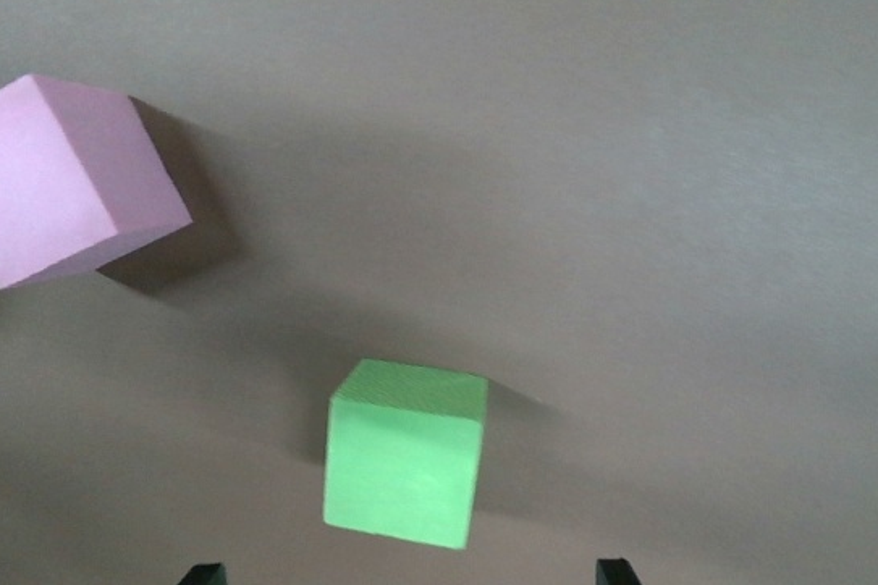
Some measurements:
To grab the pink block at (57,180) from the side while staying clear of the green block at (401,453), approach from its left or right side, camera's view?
left
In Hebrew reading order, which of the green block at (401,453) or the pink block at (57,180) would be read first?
the green block
